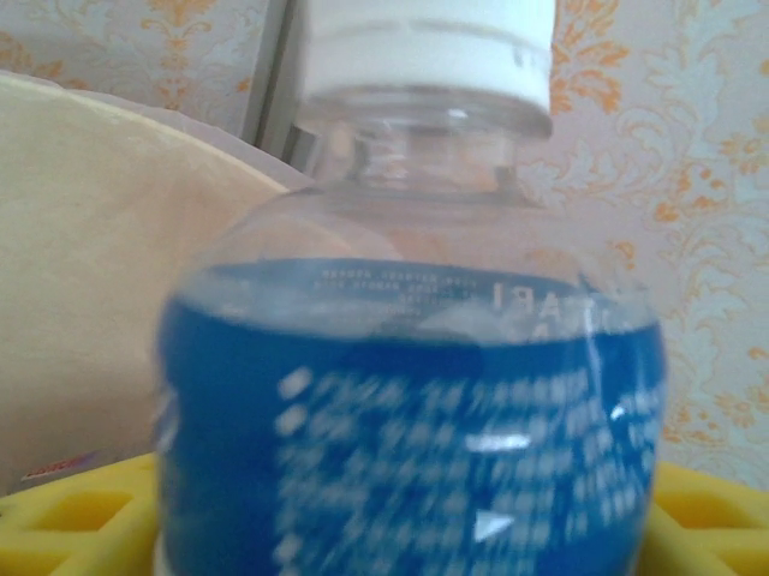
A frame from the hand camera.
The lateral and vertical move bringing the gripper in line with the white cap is 1.1 cm to the right and 7.4 cm up.
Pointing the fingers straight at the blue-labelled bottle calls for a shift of 0.2 cm to the right and 4.0 cm up.
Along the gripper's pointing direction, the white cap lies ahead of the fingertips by 2.6 cm.
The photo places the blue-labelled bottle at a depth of 5.6 cm.
